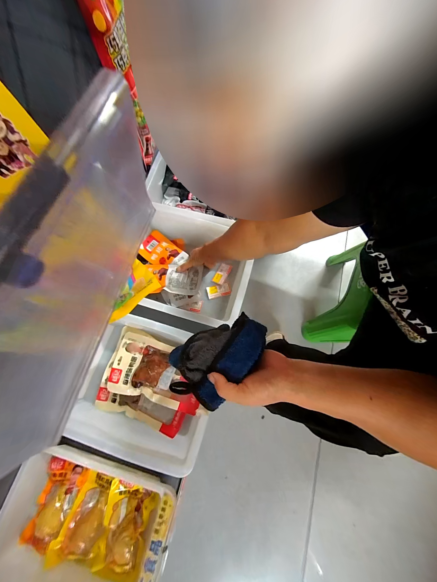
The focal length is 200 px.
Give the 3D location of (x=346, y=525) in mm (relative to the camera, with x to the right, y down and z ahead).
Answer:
(354, 647, 561)

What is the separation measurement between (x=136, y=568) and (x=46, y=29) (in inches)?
38.01

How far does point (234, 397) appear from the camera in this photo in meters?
0.234

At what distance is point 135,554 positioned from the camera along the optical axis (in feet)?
1.455

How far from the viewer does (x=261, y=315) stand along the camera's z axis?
2.495ft

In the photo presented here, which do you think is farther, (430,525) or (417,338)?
(430,525)

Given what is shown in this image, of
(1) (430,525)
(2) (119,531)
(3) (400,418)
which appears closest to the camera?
(3) (400,418)

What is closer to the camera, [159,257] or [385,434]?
[385,434]

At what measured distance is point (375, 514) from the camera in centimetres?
54.9

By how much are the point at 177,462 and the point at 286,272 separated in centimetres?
64.7

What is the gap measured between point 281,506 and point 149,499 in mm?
369

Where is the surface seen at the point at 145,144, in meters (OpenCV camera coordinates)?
(-0.126, -0.254, 0.354)

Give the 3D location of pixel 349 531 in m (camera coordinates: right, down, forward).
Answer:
(0.359, 0.659, 0.557)

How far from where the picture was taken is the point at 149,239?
634 millimetres

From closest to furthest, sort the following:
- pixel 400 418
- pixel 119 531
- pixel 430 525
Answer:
pixel 400 418 → pixel 119 531 → pixel 430 525

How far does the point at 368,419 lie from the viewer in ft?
0.731

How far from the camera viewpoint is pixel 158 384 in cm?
51.7

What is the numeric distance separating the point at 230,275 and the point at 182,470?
0.479m

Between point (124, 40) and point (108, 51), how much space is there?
0.029 meters

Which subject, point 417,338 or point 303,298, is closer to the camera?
point 417,338

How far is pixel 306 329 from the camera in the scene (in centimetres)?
69.3

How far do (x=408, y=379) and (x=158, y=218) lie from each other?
2.007 feet

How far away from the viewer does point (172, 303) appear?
0.581 metres
